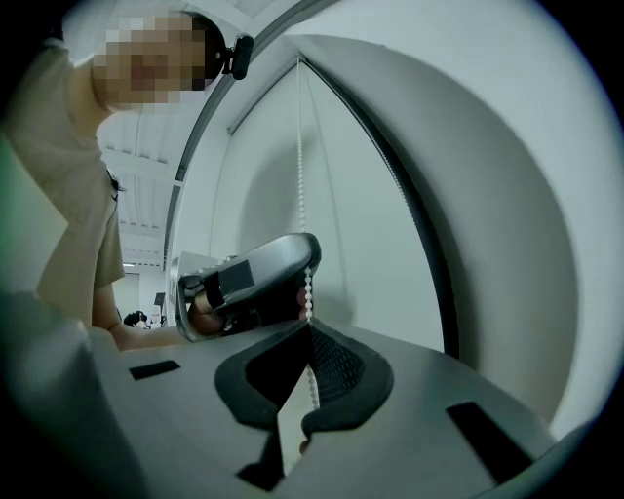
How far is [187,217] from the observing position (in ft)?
1.932

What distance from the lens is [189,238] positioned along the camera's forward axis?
0.575 m

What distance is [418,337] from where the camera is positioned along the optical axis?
129 mm

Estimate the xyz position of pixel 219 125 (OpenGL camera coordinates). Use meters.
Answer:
(-0.752, 0.992, -0.892)

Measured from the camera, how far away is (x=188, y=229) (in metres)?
0.582

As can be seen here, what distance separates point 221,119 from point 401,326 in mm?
1561

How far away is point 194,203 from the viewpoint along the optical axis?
0.633 m

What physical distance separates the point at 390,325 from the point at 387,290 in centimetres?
4.1

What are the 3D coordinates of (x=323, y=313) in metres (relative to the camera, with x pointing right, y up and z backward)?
(0.017, -0.101, -0.210)

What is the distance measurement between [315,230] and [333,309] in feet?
0.415

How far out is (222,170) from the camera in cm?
79.9

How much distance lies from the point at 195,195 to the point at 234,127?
0.757 meters

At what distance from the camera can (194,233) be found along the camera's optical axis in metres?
0.601

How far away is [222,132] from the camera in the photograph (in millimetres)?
900

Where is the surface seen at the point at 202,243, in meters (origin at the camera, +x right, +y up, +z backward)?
(-0.527, 0.014, -0.619)

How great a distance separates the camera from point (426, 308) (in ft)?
0.429
